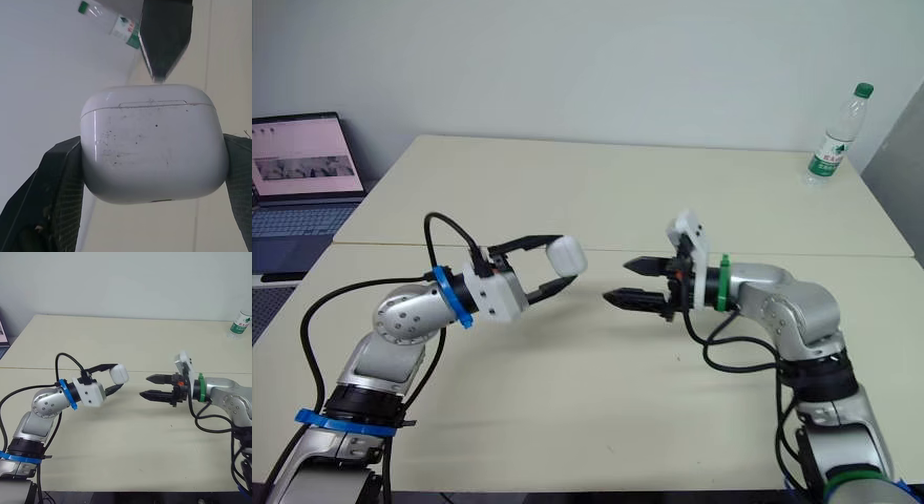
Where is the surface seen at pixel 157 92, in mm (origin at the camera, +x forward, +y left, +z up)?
(96, -12, 13)

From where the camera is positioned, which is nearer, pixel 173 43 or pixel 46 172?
pixel 46 172

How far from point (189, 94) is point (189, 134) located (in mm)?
16

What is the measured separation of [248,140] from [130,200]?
4.4 centimetres

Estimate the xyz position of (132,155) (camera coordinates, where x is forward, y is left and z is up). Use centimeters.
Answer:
(8.5, -0.2, -1.0)

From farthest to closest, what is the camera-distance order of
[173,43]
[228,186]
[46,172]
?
1. [173,43]
2. [228,186]
3. [46,172]

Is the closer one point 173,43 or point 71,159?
point 71,159

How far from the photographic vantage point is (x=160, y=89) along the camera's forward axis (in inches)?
3.81

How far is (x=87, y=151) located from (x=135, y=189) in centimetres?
2.0

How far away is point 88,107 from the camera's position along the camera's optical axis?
0.310 feet

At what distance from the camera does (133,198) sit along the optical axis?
0.087 meters

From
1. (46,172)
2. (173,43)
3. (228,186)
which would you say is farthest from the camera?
(173,43)

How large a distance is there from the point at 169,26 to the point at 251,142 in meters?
0.078

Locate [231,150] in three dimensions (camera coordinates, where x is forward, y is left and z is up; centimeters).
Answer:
(8.8, -3.6, -0.8)

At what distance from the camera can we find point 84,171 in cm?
8.8

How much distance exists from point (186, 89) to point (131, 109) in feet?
0.075

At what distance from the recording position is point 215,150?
0.285 ft

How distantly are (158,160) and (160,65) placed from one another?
0.062 meters

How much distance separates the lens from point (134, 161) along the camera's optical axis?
84 mm

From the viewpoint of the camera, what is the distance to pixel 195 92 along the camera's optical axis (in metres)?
0.096

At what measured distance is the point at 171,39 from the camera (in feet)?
0.429

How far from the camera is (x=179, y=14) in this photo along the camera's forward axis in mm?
134

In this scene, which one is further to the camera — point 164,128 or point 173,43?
point 173,43
